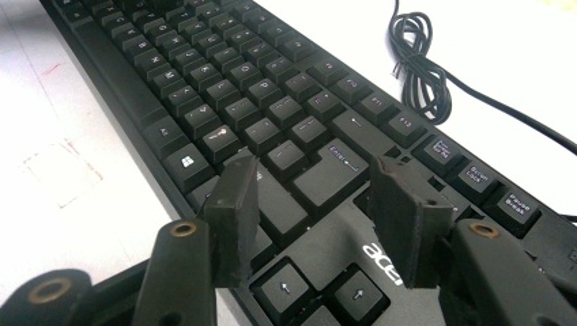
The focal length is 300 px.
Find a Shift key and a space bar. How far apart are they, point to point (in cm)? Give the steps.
Shift key: at (325, 185), depth ≈ 13.2 cm
Space bar: at (136, 98), depth ≈ 16.4 cm
Difference across the image ≈ 11.1 cm
Depth difference = 16.4 - 13.2 = 3.2 cm
Total distance = √(difference across the image² + depth difference²) = √(11.1² + 3.2²) = 11.6 cm
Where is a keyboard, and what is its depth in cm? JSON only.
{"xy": [223, 90], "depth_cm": 16.4}
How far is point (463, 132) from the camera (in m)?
0.180
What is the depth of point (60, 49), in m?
0.217
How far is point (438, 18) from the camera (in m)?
0.254
